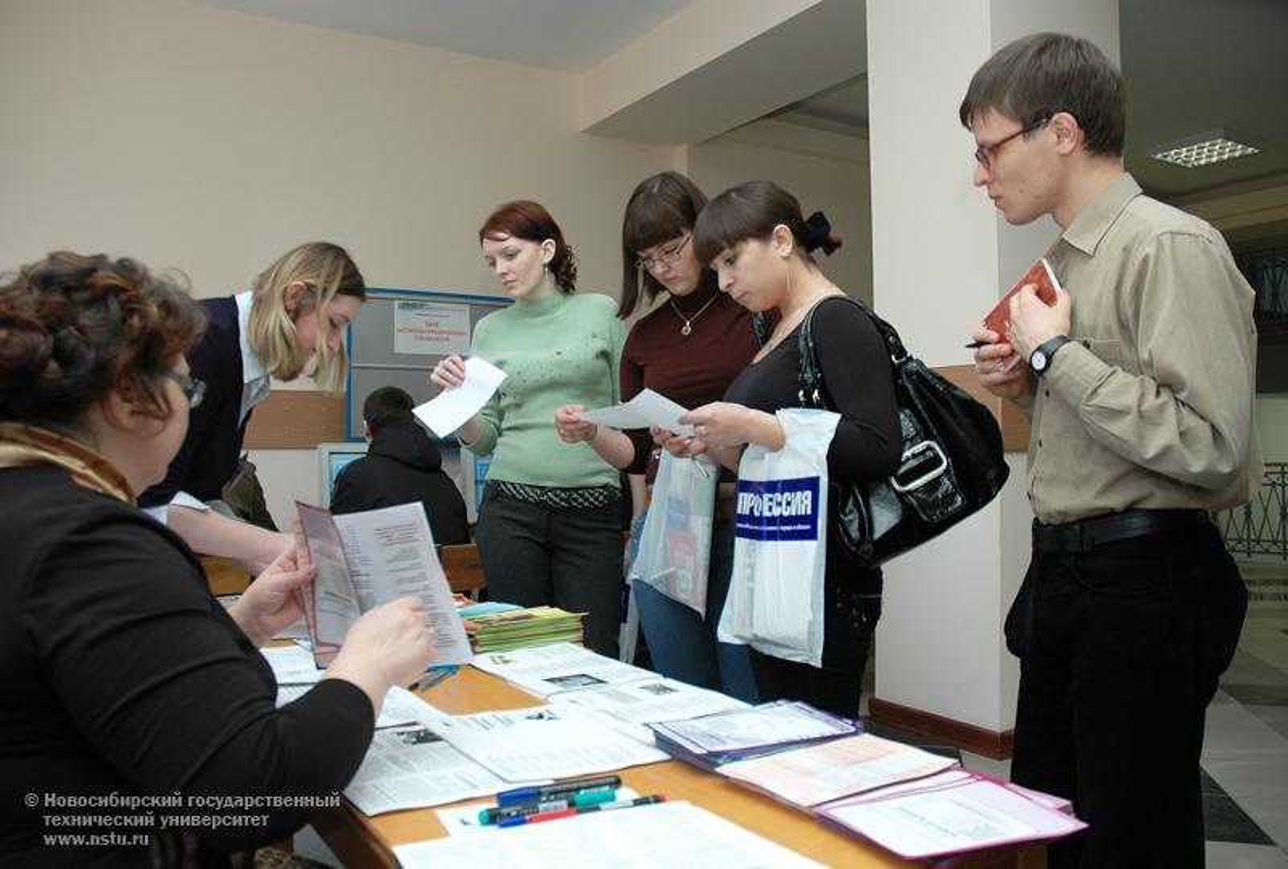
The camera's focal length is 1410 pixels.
Determine the length of the document on table located at x=950, y=816. Use feet. No need to be exact. Format: JSON
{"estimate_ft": 1}
Give the depth of the red booklet in hand located at x=1003, y=306 relative to the camera. Use feet. No need to be exact. Format: JSON
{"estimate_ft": 7}
Please work out how wide the black trousers located at x=554, y=560 is. Use feet. No need to be exact. Format: JSON
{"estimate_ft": 1}
